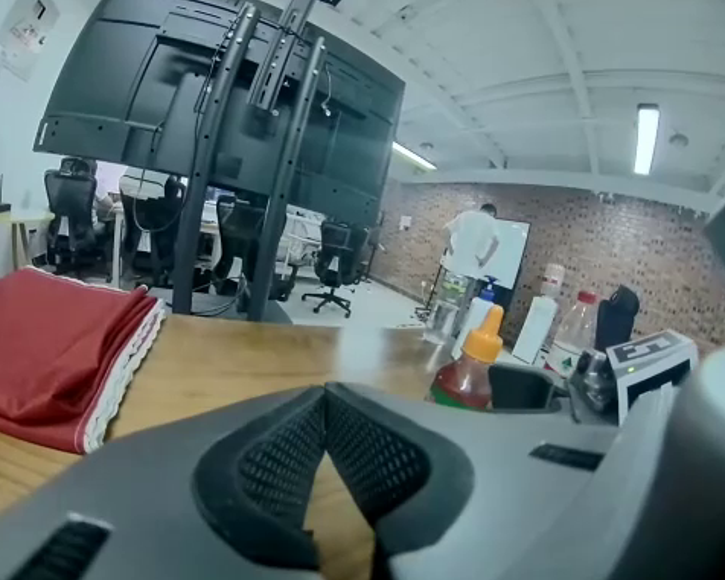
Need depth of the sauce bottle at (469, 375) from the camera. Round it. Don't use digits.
twenty-one centimetres

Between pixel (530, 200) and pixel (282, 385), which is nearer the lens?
pixel (282, 385)

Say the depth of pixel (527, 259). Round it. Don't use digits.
three hundred forty-seven centimetres

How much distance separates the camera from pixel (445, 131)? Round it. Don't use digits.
three hundred forty-five centimetres

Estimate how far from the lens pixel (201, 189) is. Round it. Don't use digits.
forty-four centimetres

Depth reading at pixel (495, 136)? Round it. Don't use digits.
three hundred thirteen centimetres

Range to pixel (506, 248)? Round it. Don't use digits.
three hundred eighteen centimetres

